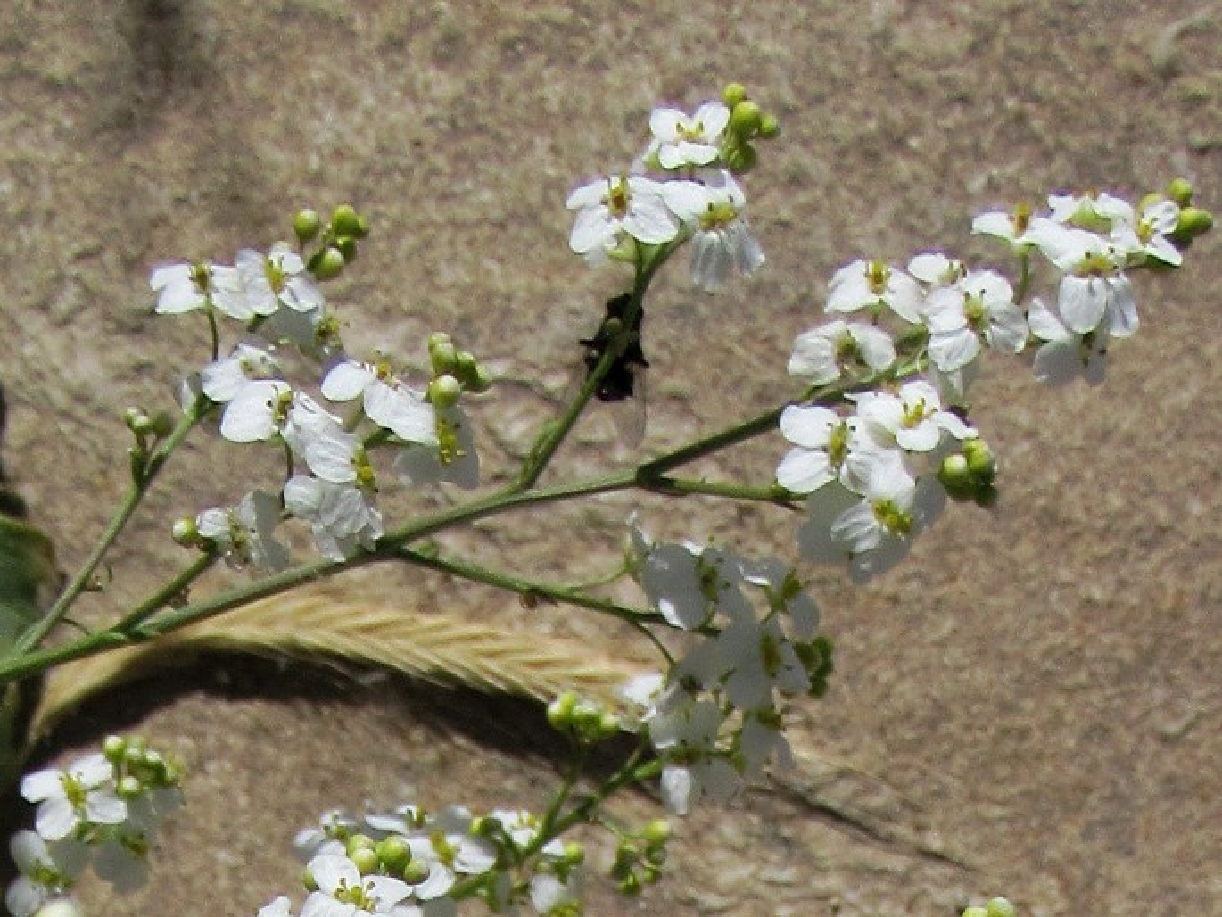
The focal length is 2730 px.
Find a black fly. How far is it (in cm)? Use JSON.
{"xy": [621, 364], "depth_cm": 16.9}
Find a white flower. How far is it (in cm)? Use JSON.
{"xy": [871, 523], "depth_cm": 14.6}
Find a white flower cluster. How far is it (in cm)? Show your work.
Position in the image: (948, 338)
Endpoints: (801, 530), (1162, 195)
Apparent size = √((1162 − 801)² + (530 − 195)²) = 492 px
Actual size ≈ 2.7 cm
Depth = focal length × actual size ÷ apparent size = 2730 × 2.7 ÷ 492 = 15.0 cm
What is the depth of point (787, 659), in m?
0.15
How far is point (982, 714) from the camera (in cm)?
22.1
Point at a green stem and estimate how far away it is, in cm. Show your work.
Position in the image: (527, 586)
Endpoints: (398, 553), (657, 619)
Apparent size = √((657 − 398)² + (619 − 553)²) = 267 px
Actual size ≈ 1.5 cm
Depth = focal length × actual size ÷ apparent size = 2730 × 1.5 ÷ 267 = 15.3 cm
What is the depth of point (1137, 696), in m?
0.22
